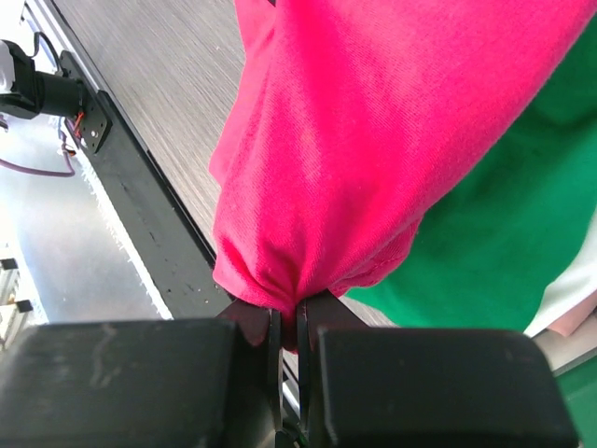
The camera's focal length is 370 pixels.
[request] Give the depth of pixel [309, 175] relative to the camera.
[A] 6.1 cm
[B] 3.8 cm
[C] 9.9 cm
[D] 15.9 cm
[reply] [C] 9.9 cm
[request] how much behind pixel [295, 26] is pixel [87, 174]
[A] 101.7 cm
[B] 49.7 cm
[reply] [B] 49.7 cm
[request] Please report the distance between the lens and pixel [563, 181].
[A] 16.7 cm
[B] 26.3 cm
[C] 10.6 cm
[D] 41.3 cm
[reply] [A] 16.7 cm
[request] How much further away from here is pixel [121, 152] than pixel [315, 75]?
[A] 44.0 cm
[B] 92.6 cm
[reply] [A] 44.0 cm
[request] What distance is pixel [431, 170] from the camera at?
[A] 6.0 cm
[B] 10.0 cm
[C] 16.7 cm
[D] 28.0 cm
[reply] [B] 10.0 cm
